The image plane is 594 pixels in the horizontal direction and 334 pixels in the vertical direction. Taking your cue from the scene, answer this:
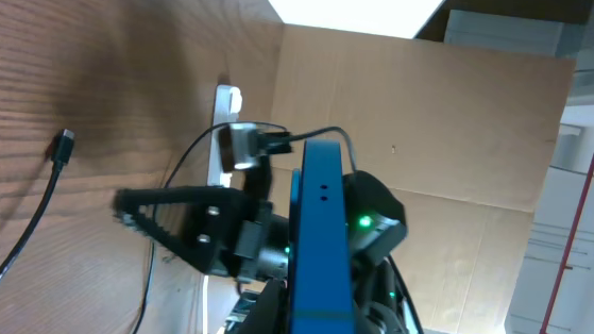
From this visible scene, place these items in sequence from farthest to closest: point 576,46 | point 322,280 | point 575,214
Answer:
point 575,214 > point 576,46 > point 322,280

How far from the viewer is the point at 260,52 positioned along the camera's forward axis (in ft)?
2.631

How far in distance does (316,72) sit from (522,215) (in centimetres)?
68.0

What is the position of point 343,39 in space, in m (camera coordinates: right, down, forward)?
(0.129, -0.347, 0.947)

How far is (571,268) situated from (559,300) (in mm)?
285

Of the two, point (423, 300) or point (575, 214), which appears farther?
point (575, 214)

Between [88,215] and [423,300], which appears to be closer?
[88,215]

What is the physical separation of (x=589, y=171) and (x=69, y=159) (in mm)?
3317

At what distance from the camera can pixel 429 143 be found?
0.924 m

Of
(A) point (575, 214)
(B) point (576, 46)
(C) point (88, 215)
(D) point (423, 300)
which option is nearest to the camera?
(C) point (88, 215)

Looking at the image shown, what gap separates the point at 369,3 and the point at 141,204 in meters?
0.663

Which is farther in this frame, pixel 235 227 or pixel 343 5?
pixel 343 5

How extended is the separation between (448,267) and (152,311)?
0.786 meters

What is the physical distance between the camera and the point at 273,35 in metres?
0.884

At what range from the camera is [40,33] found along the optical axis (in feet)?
0.820

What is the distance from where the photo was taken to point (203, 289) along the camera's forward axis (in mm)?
663

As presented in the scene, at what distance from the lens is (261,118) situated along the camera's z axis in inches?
36.10

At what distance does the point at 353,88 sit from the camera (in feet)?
3.130

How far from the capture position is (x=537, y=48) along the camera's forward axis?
2.389m

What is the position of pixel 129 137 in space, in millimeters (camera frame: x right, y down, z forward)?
(-176, -31, 369)

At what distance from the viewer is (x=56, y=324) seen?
308mm

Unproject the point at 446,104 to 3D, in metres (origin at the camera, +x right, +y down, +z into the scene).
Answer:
(0.399, -0.165, 0.904)

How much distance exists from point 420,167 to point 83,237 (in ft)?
2.679
